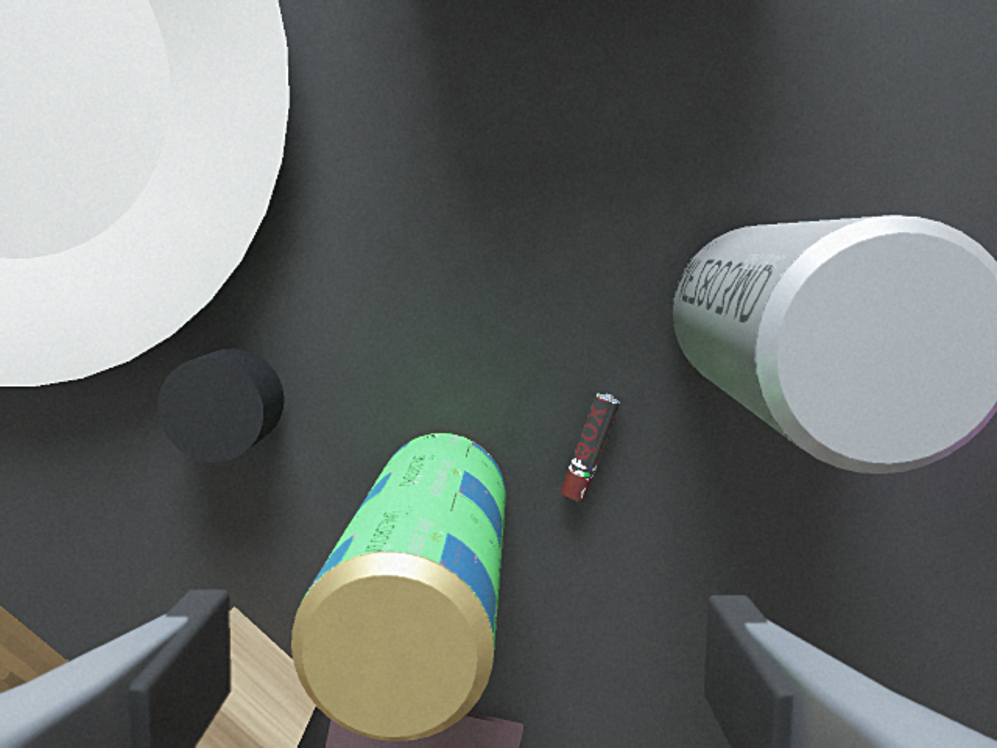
Moving forward 0.09 metres along where it's aimed, does the hand stay short of the can seen at (408, 596)?
no
How far away along the pointing direction is the cap from the gripper fingertips? In m, please.
0.170 metres
Which would be closer to the fingertips, the battery or the can seen at (849, 335)?
the can
Up or down, going by the wrist camera, to point the end effector at the cap?
up
Before approaching the cube seen at (259, 695), how far must I move horizontally and vertically to be lined up? In m, please.
0.090 metres to the left; 0.103 metres down
In the approach direction, what's the distance between the fingertips and the point at (465, 220)? In m, please.
0.188 metres
do i go right to grab the point at (369, 130)?
no
Break down the path from the hand to the point at (608, 323) into its three gripper-frame parts. In m, please.
0.052 metres to the right; 0.046 metres up; 0.188 metres forward
